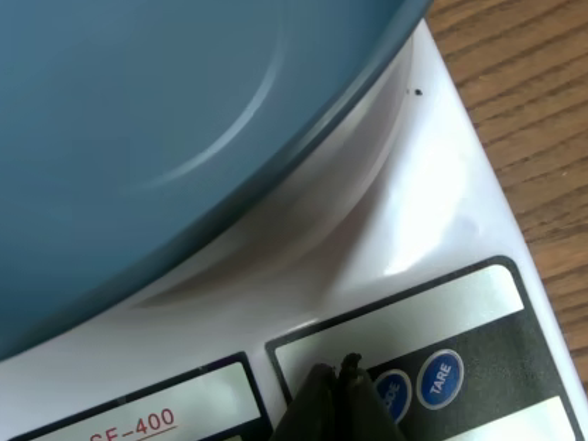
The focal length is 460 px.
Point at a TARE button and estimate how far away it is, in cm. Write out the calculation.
Position in the image: (440, 379)
Edges: (441, 351), (441, 407)
Apparent size = 407 - 351 = 56 px
Real size: about 1.4 cm
Distance from the camera = focal length * real size / apparent size = 460 * 1.4 / 56 = 11.5 cm
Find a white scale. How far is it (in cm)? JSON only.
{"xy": [458, 255], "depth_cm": 12.0}
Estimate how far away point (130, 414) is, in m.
0.116
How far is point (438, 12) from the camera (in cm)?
15.7
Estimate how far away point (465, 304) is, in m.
0.118
